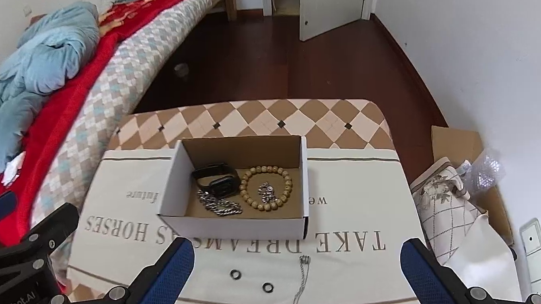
How broad is the jewelry @ (x=270, y=203)?
(A) 13.8 cm
(B) 25.3 cm
(C) 4.1 cm
(D) 7.6 cm
Answer: D
The cardboard box @ (x=458, y=144) or the jewelry @ (x=270, y=203): which one is nearer the camera?
(A) the jewelry
(B) the cardboard box
Answer: A
